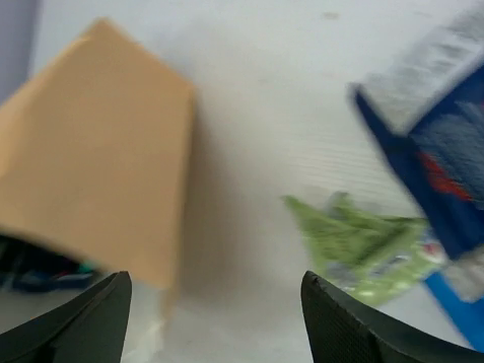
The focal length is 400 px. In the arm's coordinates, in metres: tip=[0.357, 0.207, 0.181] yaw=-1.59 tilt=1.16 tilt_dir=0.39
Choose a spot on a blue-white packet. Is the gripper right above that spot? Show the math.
Blue-white packet: pixel (448, 113)
Spot straight below the gripper: (366, 274)
Offset right in the image ≈ 0.054 m
Offset up in the image ≈ 0.090 m
Image right, in the arm's axes = (cos(yaw), sin(yaw)) = (cos(-1.59), sin(-1.59)) = (-0.019, -1.000)
Image up, in the arm's axes = (-sin(yaw), cos(yaw)) = (1.000, -0.019)
Move = offset right × image right + offset up × image up = 0.054 × (-0.019, -1.000) + 0.090 × (1.000, -0.019) = (0.089, -0.056) m
New position = tip + move = (0.357, 0.207) + (0.089, -0.056) = (0.446, 0.151) m
Length of the move = √(0.089² + (-0.056)²) = 0.105 m
Lined up (within 0.02 m)? 0.105 ≥ 0.02, so no
